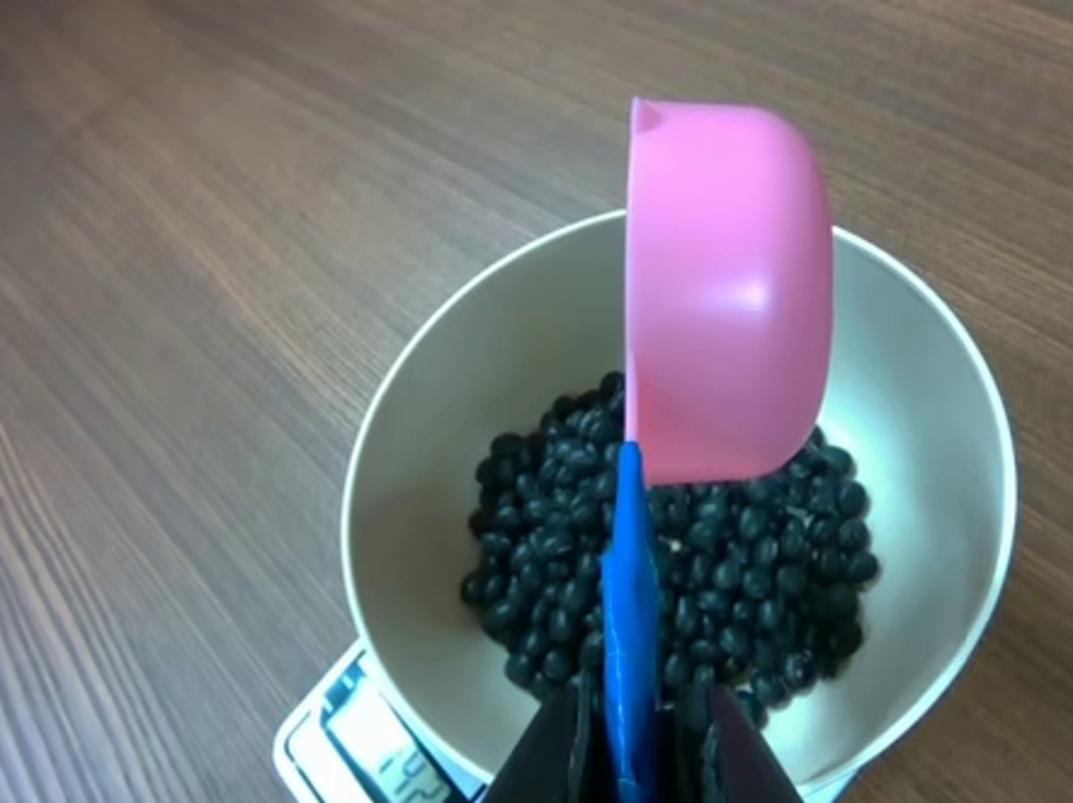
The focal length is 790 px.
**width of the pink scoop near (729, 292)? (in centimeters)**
I'd estimate 3.5 cm.

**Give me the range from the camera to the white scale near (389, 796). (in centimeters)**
Its depth is about 25.4 cm.

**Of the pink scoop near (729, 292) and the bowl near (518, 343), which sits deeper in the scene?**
the bowl

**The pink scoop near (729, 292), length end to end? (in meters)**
0.067 m or so.

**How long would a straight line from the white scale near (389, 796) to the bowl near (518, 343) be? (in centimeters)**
Close to 15.3 cm.

